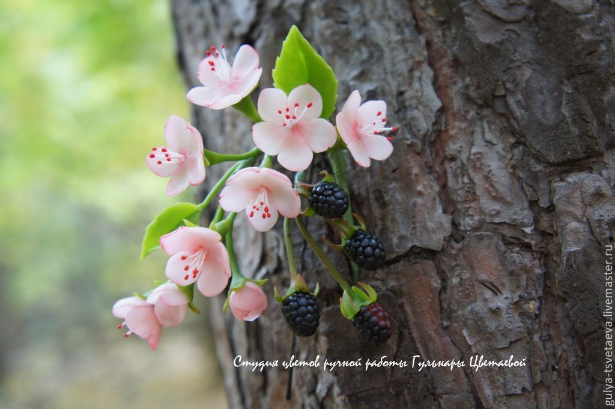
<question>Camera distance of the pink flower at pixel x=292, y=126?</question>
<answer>Approximately 20.2 cm.</answer>
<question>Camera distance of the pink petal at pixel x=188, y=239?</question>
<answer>Approximately 19.3 cm.</answer>
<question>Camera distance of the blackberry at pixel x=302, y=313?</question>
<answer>Approximately 20.0 cm.</answer>
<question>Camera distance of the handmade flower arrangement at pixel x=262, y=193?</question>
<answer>Approximately 19.6 cm.</answer>
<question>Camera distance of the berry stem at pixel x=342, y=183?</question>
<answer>Approximately 22.8 cm.</answer>
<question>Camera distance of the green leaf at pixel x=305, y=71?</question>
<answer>Approximately 21.1 cm.</answer>
